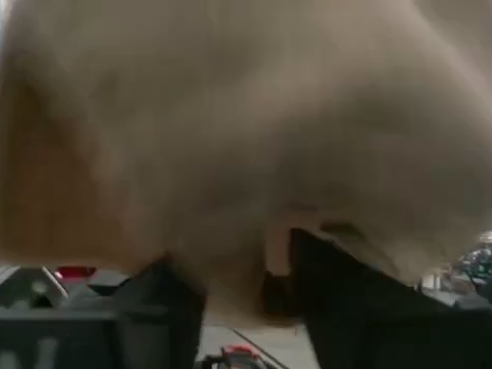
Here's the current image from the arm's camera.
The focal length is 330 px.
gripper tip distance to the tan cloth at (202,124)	1.9 in.
